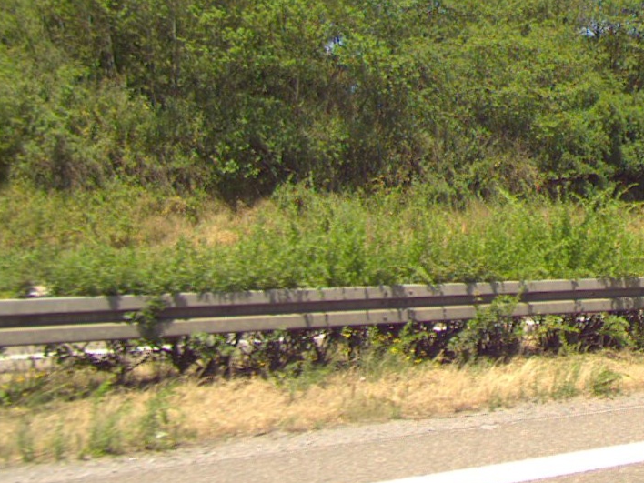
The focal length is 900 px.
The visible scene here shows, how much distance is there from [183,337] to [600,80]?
3261cm

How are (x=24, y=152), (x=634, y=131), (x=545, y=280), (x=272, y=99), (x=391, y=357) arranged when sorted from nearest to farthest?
1. (x=391, y=357)
2. (x=545, y=280)
3. (x=24, y=152)
4. (x=272, y=99)
5. (x=634, y=131)

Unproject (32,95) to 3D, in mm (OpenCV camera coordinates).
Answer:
(-8614, -4324, 28916)

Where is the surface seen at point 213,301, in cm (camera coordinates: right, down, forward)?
(-76, 42, 685)

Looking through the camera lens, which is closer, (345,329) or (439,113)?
(345,329)

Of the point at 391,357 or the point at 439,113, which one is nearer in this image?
the point at 391,357

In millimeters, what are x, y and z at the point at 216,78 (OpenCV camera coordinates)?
(-3474, -5314, 31063)

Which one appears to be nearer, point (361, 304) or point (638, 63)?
point (361, 304)

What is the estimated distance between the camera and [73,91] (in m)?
31.0

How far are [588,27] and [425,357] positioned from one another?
38.7m

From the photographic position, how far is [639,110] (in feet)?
116

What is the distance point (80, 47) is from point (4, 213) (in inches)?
250

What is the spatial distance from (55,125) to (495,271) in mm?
22217

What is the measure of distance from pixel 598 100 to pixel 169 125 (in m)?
16.9

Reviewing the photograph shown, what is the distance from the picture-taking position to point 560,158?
34650 millimetres

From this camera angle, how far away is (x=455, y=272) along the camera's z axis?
7.57 metres

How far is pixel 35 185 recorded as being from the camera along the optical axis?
28.4 meters

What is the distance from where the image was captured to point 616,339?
327 inches

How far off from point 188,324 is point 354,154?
26.5m

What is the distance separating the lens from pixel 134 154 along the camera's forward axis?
98.3 ft

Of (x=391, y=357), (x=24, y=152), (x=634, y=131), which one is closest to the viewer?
(x=391, y=357)

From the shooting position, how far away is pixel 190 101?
31.1m

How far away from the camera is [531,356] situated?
7646 mm
